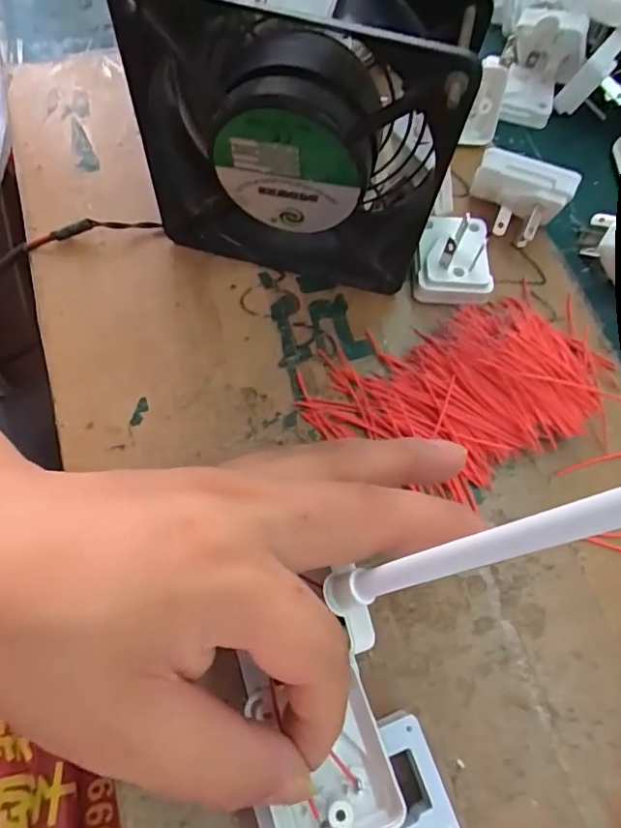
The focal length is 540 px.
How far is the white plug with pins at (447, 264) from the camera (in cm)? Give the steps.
Edge pixels: (452, 216), (452, 305)
Real span ~ 4.4 cm
Span in the image = 305 - 216 = 89 px
Distance from the camera = focal length * real span / span in the image = 540 * 4.4 / 89 = 26.7 cm
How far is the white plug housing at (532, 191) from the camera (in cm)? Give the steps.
Edge pixels: (481, 159), (573, 198)
Real span ~ 5.1 cm
Span in the image = sqrt((573 - 481)**2 + (198 - 159)**2) = 100 px
Distance from the camera = focal length * real span / span in the image = 540 * 5.1 / 100 = 27.5 cm
